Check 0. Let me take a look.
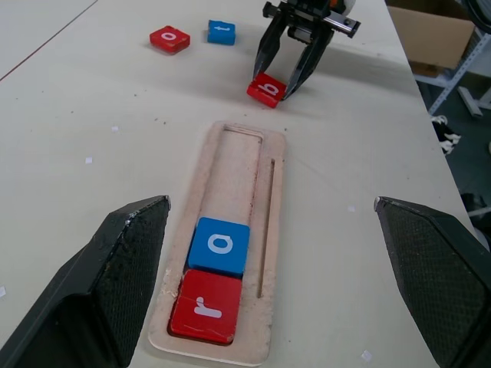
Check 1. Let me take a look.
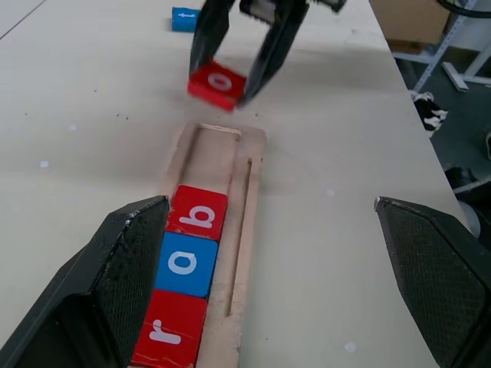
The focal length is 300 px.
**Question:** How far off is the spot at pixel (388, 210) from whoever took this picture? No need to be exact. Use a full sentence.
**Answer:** The depth at the spot at pixel (388, 210) is 9 cm.

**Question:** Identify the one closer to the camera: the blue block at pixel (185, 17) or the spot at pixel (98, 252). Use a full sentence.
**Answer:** The nearer to the camera, of the blue block at pixel (185, 17) and the spot at pixel (98, 252), is the spot at pixel (98, 252).

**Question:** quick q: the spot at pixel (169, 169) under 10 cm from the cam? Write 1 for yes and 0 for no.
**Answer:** 0

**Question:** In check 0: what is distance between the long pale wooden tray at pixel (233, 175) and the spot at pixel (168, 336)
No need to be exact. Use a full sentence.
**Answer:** Taking depth into account, the long pale wooden tray at pixel (233, 175) and the spot at pixel (168, 336) are 11 cm apart.

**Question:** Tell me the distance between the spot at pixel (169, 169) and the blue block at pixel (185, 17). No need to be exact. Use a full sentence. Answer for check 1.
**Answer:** The spot at pixel (169, 169) and the blue block at pixel (185, 17) are 20 cm apart.

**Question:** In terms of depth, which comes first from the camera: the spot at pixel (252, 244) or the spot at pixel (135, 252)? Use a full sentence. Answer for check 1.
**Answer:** The nearer to the camera, of the spot at pixel (252, 244) and the spot at pixel (135, 252), is the spot at pixel (135, 252).

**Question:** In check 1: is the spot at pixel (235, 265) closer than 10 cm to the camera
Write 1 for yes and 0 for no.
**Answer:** 0

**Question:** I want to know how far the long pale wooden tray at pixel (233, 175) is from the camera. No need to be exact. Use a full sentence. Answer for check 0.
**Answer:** The long pale wooden tray at pixel (233, 175) has a depth from the camera of 21 cm.

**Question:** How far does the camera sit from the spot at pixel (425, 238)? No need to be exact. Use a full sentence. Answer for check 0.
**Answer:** From where the picture was taken, the spot at pixel (425, 238) is about 8 cm away.

